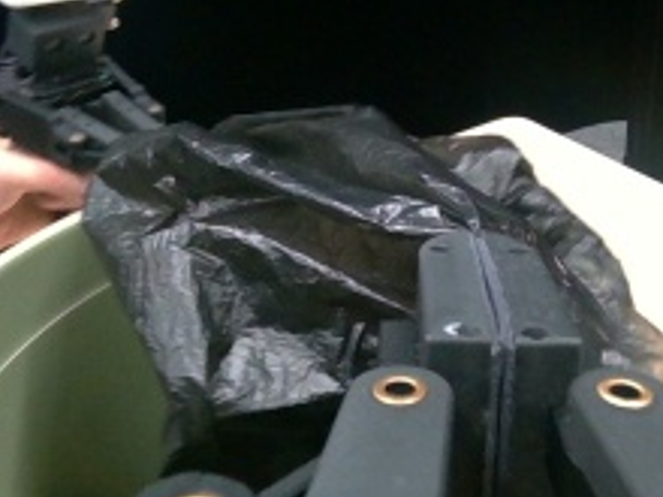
Depth estimate for the point at [224, 402], please.
[a] 0.211 meters [b] 0.134 meters
Answer: b
So how far away from us is the point at [326, 37] in this picture?
[a] 5.957 meters [b] 2.739 meters [c] 1.259 meters
Answer: c
Depth reading at the point at [170, 82]?
[a] 1.202 meters [b] 0.650 meters
Answer: a
What's the depth to the point at [106, 233]?
[a] 0.097 meters [b] 0.053 meters [c] 0.029 meters [d] 0.177 meters
Answer: d
